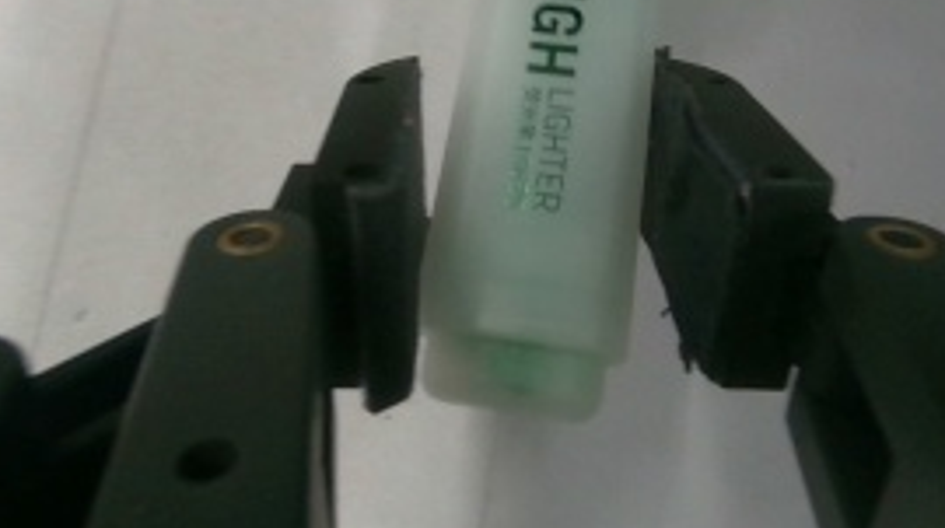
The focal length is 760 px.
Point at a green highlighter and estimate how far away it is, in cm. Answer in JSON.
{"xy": [530, 246], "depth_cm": 7.8}
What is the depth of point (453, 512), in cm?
13.2
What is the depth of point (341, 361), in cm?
7.6
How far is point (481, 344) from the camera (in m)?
0.079
